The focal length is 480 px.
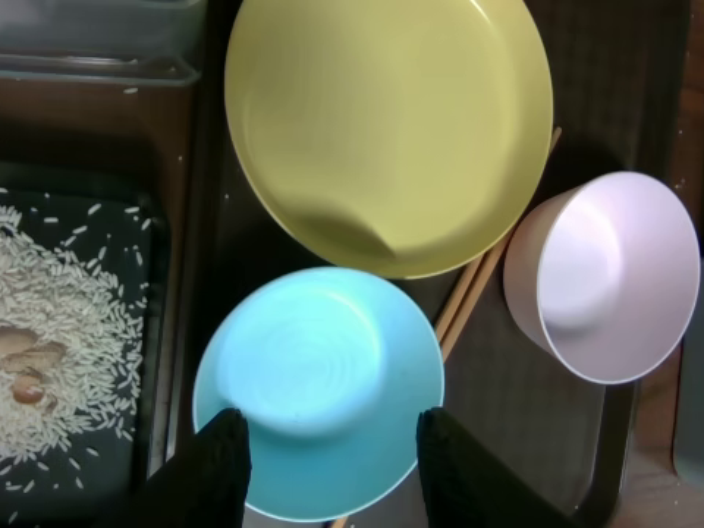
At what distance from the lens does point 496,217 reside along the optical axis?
10.96 inches

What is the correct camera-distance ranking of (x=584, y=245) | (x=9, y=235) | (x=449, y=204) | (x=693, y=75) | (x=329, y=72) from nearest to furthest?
1. (x=9, y=235)
2. (x=329, y=72)
3. (x=449, y=204)
4. (x=584, y=245)
5. (x=693, y=75)

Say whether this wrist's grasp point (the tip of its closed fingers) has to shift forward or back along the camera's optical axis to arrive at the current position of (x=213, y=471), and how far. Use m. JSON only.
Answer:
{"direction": "back", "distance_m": 0.024}

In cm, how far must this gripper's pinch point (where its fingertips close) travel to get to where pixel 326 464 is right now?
16.8

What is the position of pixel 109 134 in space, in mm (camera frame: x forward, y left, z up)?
(220, 116, 62)

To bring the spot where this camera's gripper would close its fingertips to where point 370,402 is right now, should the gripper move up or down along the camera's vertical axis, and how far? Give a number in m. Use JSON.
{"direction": "down", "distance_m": 0.043}

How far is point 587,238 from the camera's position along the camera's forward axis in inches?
12.30

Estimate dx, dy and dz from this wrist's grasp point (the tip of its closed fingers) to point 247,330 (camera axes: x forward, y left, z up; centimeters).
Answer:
(14.7, 4.8, 0.0)

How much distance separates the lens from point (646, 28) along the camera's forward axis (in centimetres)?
32.5

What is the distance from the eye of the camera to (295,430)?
0.256 m

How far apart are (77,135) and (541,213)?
24.7 centimetres

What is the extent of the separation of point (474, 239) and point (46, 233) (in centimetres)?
22.0

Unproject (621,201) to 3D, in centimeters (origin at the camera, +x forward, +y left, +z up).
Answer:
(28.7, -15.8, 3.7)

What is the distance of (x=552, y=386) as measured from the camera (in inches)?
12.60

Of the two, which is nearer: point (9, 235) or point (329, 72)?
point (9, 235)

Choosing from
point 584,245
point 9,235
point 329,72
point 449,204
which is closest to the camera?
point 9,235

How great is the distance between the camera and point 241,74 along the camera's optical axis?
225 mm

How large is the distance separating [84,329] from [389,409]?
0.522 feet

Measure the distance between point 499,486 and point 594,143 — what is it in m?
0.310

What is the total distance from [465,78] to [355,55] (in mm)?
68

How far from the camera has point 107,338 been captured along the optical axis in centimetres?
22.5

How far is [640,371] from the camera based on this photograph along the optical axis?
0.278 m

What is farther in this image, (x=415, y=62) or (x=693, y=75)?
(x=693, y=75)

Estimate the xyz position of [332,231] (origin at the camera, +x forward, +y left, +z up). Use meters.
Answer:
(0.255, 0.011, 0.018)

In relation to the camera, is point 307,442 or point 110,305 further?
point 307,442

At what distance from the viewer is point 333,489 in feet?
0.762

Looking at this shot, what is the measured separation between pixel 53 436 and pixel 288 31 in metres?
0.228
